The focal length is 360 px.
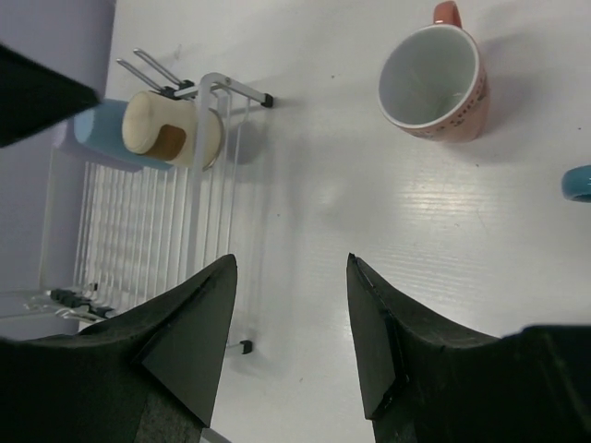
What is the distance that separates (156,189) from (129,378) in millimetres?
562

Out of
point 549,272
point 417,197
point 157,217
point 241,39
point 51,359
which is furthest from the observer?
point 157,217

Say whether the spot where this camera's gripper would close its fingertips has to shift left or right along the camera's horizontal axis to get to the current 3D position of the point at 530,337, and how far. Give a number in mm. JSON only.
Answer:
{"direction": "right", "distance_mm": 26}

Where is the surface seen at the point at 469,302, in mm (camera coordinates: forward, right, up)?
(288, 133, -66)

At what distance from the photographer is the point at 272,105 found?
1.433 feet

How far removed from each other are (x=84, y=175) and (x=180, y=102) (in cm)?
45.5

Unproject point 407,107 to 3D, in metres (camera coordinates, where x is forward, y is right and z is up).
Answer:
(0.273, 0.079, 0.084)

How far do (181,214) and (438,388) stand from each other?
20.47 inches

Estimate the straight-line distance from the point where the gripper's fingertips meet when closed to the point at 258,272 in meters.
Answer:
0.289

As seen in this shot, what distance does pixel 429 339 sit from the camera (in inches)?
2.57

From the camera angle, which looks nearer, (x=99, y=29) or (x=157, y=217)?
(x=157, y=217)

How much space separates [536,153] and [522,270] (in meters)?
0.088

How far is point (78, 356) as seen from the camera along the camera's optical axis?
1.87 inches

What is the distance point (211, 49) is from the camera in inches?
20.46

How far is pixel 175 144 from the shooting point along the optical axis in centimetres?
37.5

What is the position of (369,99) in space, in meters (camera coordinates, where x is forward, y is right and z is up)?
(0.357, 0.066, 0.118)

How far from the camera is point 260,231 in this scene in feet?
1.421

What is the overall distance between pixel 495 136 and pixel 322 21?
23.2 cm

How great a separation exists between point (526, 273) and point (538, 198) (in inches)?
2.20

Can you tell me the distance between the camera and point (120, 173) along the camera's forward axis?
0.654 meters

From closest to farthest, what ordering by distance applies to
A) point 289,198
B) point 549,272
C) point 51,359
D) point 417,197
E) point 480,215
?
point 51,359 < point 549,272 < point 480,215 < point 417,197 < point 289,198

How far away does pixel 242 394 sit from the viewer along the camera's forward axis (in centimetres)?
43.1

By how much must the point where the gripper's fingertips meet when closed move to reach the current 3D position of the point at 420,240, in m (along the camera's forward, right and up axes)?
(0.167, 0.108, 0.000)

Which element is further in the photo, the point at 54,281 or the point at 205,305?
the point at 54,281

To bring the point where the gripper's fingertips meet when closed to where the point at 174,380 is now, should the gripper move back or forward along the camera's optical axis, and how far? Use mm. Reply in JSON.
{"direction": "back", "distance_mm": 68}

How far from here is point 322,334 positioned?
0.369m

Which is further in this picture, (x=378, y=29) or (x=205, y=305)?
(x=378, y=29)
